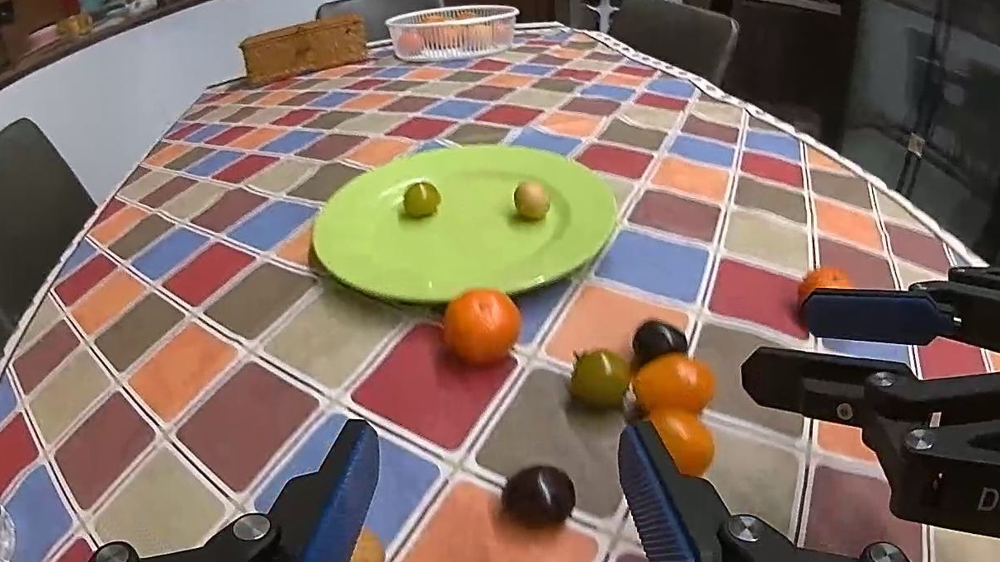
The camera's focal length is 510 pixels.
Compared with the wicker box at <318, 43>, is the orange at <483, 323> on the right or the left in the picture?
right
Which horizontal direction does the small yellow fruit at <529, 200> take toward the wicker box at <318, 43> in this image, right or left?
left
i need to know: does the small yellow fruit at <529, 200> go farther from the camera or closer to the camera when it's moved to the orange at <483, 323>?
closer
Moving the wicker box at <318, 43> so it sits at the green plate at <474, 241>: farther from the camera, or closer to the camera?
closer
Going by the photo, to move the green plate at <474, 241> to where the wicker box at <318, 43> is, would you go right or left?
left
Is the orange at <483, 323> too wide to grasp if the fingers open to 4 in?
No.
relative to the green plate at <474, 241>, is the wicker box at <318, 43> down or up in the photo
up
Does the orange at <483, 323> need to move down or up in the image so that it reaches the small yellow fruit at <529, 200>?
up
